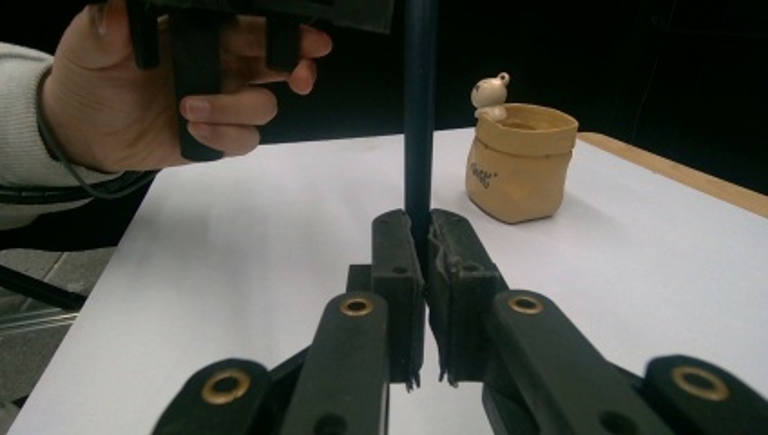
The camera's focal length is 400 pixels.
- How broad is the tan pot at (x=520, y=151)?
[1] 0.076 meters [2] 0.254 meters [3] 0.139 meters [4] 0.041 meters
- 1
- Say the depth of the tan pot at (x=520, y=151).
[1] 0.283 meters [2] 0.145 meters [3] 0.074 meters [4] 0.038 meters
- 1
